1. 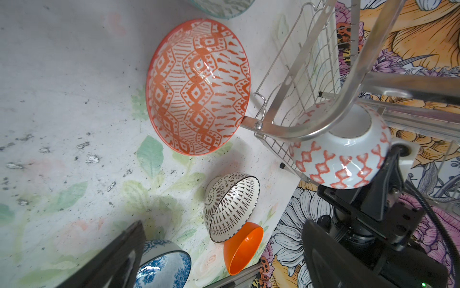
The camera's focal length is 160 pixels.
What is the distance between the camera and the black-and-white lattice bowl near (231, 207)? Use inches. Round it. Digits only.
12

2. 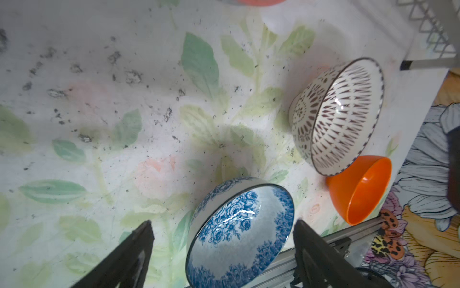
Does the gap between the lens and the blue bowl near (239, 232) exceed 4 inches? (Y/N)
Y

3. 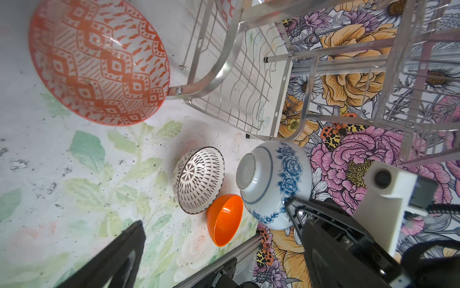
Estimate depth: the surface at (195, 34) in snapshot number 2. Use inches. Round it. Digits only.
5

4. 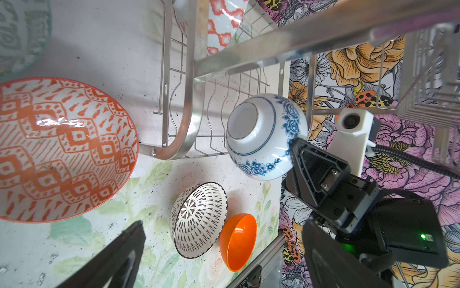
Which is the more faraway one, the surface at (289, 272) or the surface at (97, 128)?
surface at (289, 272)

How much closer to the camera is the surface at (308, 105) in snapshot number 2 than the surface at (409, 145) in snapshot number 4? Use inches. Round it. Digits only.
13

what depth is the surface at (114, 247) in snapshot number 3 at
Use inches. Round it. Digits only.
3

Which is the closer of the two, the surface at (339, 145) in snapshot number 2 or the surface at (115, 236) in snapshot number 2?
surface at (115, 236) in snapshot number 2

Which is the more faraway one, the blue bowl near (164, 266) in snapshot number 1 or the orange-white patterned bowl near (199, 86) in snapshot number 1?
blue bowl

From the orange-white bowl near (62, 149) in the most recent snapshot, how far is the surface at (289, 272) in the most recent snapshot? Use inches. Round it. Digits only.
35

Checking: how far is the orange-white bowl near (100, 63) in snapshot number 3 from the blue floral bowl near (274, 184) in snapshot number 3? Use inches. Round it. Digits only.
10

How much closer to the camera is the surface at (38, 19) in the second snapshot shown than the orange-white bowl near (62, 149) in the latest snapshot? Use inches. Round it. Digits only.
3

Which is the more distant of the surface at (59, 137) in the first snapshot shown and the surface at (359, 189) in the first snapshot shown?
surface at (359, 189) in the first snapshot shown

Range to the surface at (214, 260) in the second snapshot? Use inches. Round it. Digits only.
7

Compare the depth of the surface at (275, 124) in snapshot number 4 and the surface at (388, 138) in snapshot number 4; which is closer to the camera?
surface at (275, 124) in snapshot number 4

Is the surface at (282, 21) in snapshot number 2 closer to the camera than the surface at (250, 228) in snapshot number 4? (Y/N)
Y

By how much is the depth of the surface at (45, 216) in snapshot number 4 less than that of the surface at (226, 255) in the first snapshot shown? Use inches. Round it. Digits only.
8

